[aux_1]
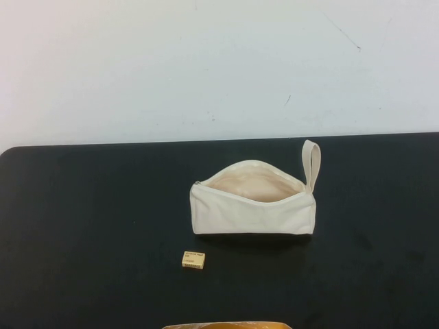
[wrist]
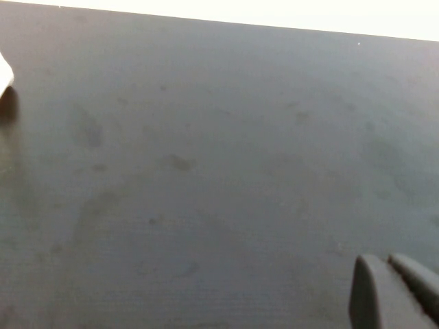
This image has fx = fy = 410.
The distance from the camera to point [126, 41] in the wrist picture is 50 centimeters.
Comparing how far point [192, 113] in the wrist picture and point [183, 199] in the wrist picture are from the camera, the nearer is point [183, 199] in the wrist picture.
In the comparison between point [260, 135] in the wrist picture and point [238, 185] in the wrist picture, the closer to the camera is point [238, 185] in the wrist picture.
